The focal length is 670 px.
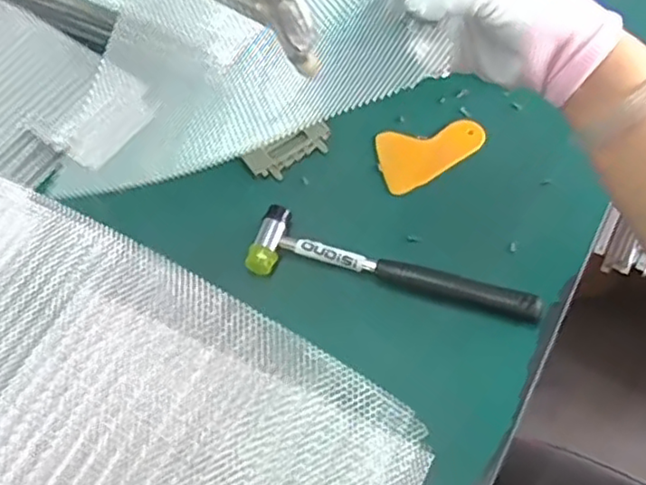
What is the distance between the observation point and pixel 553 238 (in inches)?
23.22

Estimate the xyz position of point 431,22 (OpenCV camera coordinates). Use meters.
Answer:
(0.072, -0.146, 0.443)

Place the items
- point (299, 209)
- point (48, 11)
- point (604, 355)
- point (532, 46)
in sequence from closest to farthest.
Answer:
point (532, 46), point (299, 209), point (48, 11), point (604, 355)

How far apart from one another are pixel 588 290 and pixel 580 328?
2.85 inches

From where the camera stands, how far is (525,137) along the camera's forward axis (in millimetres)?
627

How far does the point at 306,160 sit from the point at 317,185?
31 millimetres

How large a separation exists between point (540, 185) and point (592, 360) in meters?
0.727

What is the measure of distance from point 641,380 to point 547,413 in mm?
173

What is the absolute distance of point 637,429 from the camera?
3.881 feet

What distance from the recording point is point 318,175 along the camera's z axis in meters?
0.628

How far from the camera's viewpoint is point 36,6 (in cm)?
74.7

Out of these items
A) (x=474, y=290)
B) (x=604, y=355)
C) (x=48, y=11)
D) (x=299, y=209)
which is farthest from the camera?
(x=604, y=355)

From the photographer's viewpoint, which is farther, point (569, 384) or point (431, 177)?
point (569, 384)

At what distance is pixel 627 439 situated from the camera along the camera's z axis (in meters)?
1.182

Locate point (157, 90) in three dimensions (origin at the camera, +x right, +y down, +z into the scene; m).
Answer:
(-0.162, -0.149, 0.655)

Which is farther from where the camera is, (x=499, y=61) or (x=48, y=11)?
(x=48, y=11)

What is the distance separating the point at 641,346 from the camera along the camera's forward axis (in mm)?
1189

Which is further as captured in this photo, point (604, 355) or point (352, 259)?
point (604, 355)

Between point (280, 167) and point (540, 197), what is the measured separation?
242 millimetres

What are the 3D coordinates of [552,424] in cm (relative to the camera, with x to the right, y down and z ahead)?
(41.7, 33.2, 121.2)

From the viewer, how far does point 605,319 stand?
1.203 metres

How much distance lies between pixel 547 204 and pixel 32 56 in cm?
51.7

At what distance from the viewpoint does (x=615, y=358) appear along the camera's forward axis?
47.43 inches
